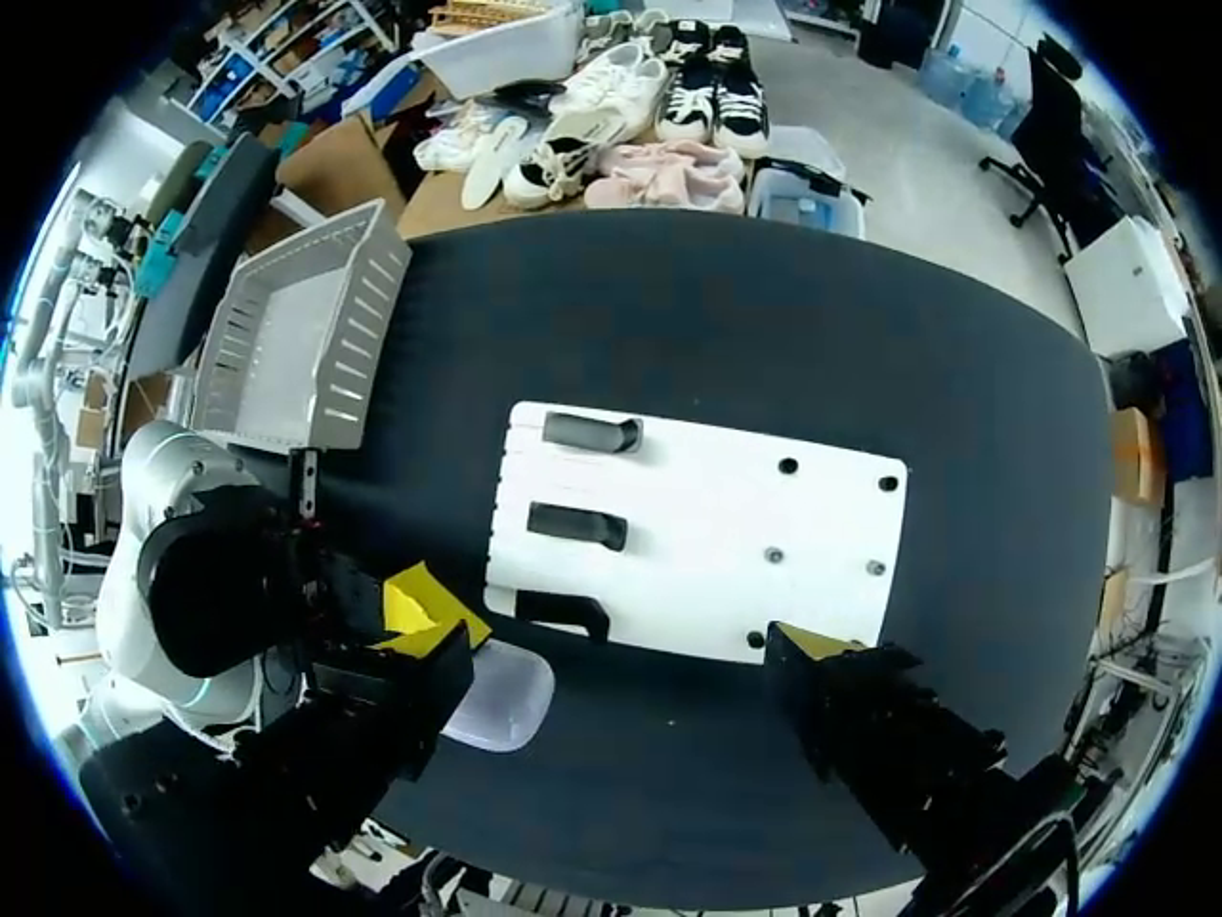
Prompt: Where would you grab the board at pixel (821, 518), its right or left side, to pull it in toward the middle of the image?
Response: Left.

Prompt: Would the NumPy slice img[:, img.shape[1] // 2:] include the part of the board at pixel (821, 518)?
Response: Yes.

